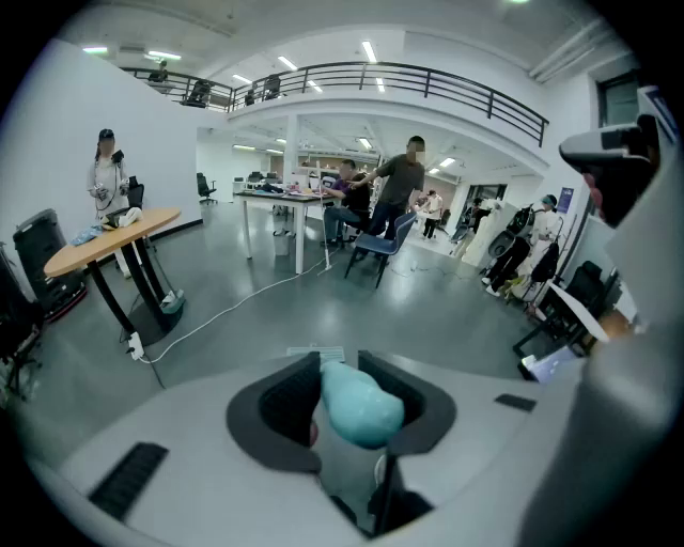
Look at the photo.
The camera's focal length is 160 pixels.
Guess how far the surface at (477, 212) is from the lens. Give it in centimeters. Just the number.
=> 269.9
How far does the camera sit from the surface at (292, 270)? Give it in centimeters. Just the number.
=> 163.7
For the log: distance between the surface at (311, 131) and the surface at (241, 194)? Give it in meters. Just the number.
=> 4.233
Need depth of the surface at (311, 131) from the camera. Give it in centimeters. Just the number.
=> 383.2
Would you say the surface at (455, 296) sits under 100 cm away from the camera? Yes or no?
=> No
